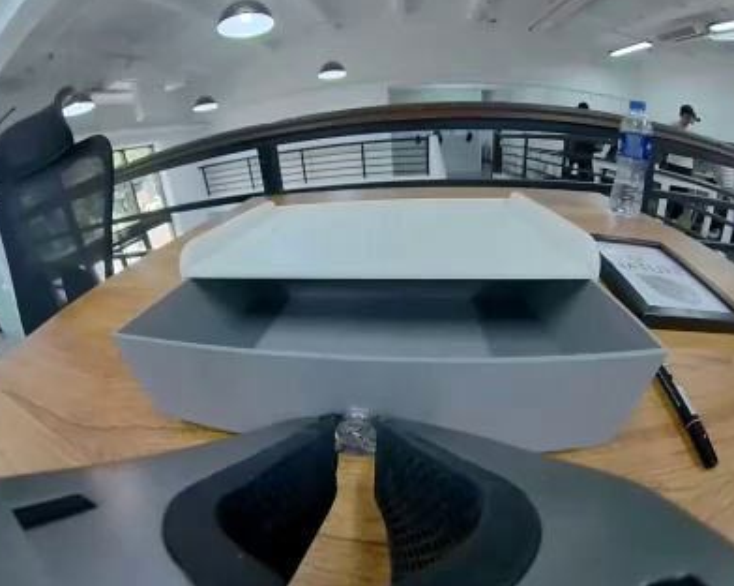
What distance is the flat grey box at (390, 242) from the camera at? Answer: Estimated at 18 centimetres.
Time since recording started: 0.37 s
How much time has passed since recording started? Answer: 0.37 s have passed since recording started.
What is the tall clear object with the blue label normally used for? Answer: Holding drinking water
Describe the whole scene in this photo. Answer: A gripper is at the front of a wooden table, facing an open grey drawer with a pale top above it. A bottle, a framed print and a dark pen are on the right side of the table. Behind it are an office chair, railings, hanging lamps and a few people in a bright indoor space.
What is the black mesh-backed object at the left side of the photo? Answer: An office chair
